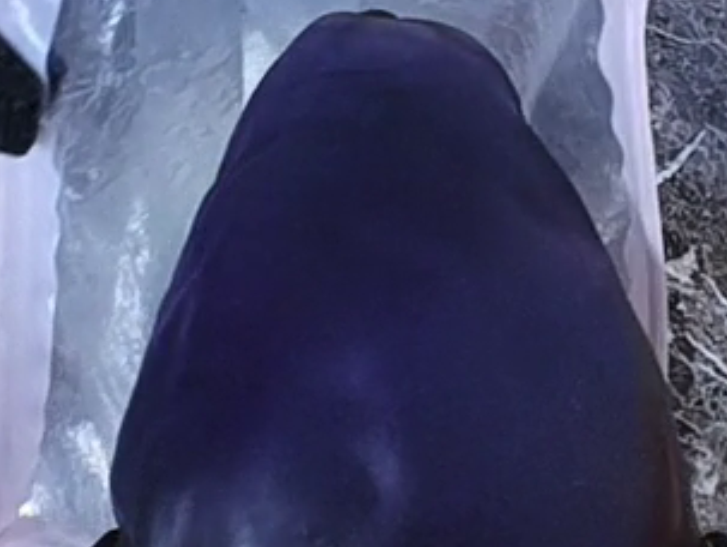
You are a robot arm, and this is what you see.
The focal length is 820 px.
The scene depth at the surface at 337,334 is 7.8 centimetres.
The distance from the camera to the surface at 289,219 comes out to 9.0 centimetres.
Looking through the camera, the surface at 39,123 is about 11.1 centimetres away.
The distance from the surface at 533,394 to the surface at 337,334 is 1.9 centimetres.
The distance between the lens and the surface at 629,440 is 7.9 centimetres.
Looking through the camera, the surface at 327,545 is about 6.8 centimetres away.
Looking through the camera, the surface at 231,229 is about 9.4 centimetres away.
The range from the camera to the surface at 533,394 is 7.6 centimetres.
